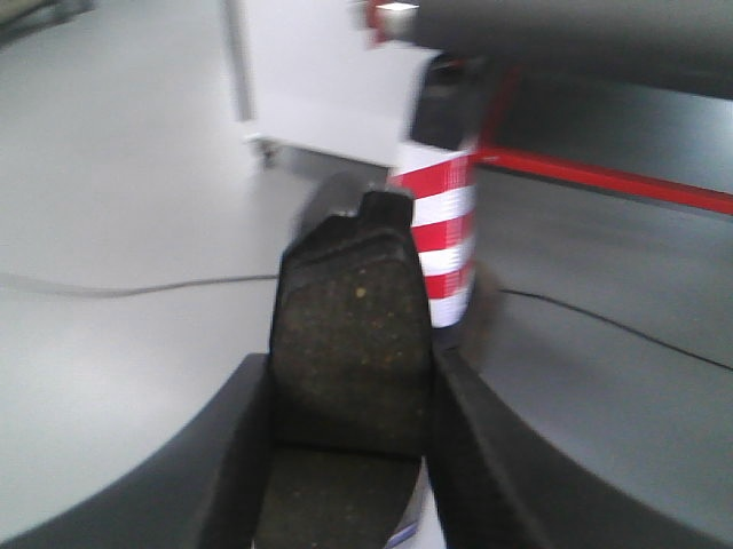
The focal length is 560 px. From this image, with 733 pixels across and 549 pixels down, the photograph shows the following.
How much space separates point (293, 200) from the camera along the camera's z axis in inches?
68.12

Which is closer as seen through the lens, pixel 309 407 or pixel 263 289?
pixel 309 407

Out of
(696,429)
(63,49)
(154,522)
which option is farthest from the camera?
(63,49)

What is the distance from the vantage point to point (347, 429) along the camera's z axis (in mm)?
117

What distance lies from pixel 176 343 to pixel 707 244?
4.731 feet

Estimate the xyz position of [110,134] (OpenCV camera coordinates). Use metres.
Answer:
(-0.831, -0.401, 1.979)

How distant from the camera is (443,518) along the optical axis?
10.9cm

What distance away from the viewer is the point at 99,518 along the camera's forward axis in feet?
0.231

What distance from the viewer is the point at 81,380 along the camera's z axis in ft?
4.144

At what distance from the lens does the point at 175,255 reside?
1556 mm

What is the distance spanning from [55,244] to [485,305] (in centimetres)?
117.4

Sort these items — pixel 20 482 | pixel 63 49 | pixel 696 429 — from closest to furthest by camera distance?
pixel 20 482, pixel 696 429, pixel 63 49

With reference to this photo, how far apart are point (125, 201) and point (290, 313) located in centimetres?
174.2

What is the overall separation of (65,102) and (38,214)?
65.8cm

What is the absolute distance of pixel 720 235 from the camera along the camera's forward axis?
5.235 feet

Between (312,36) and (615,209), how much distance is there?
101.6 cm

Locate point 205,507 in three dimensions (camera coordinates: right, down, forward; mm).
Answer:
(-19, 33, 74)

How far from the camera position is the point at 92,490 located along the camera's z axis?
109.5cm

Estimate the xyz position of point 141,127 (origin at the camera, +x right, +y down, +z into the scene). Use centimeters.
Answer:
(-73.7, -43.3, 201.1)

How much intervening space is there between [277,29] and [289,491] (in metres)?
1.497

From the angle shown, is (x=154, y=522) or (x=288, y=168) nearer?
(x=154, y=522)

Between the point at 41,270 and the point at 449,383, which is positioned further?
the point at 41,270

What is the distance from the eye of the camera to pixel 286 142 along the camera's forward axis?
5.641 feet
